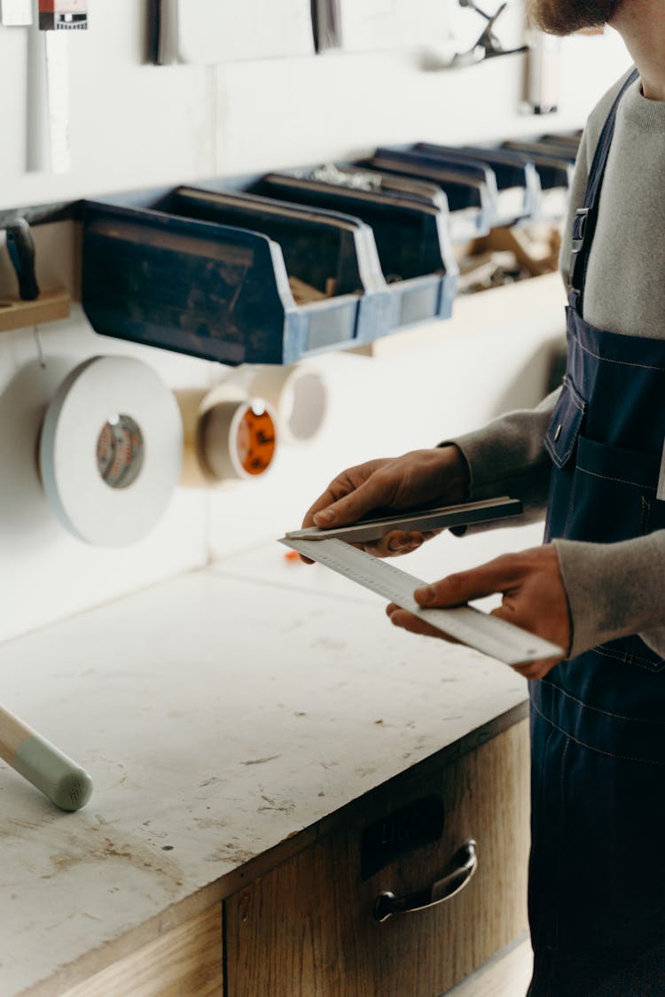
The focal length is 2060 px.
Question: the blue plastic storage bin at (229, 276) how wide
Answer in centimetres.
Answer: Roughly 19.0 cm

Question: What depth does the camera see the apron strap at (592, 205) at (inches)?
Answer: Roughly 83.3 in

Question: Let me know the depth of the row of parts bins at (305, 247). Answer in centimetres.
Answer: Roughly 249.9 cm

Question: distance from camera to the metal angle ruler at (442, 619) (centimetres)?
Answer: Roughly 187.6 cm

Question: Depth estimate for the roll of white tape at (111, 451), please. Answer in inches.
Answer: Roughly 99.4 in

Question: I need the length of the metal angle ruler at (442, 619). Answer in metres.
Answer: Roughly 0.276 m

